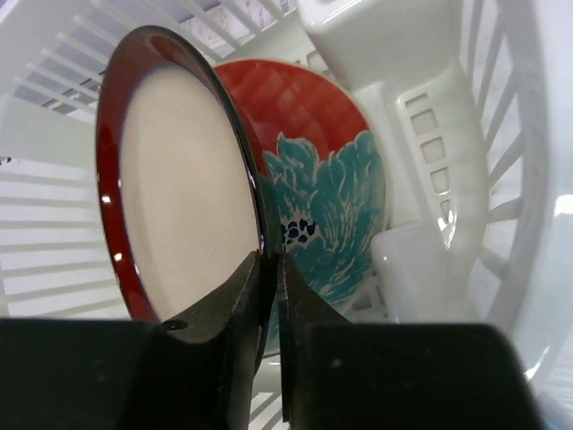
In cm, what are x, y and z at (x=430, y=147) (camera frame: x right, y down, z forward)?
(9.7, -4.6, 24.1)

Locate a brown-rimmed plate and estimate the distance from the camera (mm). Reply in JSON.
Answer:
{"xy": [185, 179], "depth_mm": 214}

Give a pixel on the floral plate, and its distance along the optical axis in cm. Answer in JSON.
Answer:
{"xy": [331, 189], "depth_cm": 24.7}

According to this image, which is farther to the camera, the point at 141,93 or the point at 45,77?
the point at 45,77

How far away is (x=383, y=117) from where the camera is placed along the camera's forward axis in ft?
0.790

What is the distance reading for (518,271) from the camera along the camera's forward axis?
9.4 centimetres

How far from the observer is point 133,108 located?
0.229 metres

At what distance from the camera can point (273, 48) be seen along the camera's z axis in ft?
1.013

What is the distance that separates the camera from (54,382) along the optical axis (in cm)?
3.0

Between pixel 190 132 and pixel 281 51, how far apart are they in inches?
6.04

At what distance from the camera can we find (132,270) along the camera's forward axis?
27.1 centimetres

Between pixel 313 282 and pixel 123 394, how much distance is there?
0.214m

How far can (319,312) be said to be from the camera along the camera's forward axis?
0.085 meters

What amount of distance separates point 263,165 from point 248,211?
35mm

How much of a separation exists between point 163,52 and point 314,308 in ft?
0.517

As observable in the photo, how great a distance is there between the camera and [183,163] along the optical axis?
0.690ft

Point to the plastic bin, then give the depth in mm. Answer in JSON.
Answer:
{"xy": [431, 134], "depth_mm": 240}

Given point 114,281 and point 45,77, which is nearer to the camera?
point 45,77

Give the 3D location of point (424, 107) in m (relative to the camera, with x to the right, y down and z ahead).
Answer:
(0.094, -0.074, 0.244)
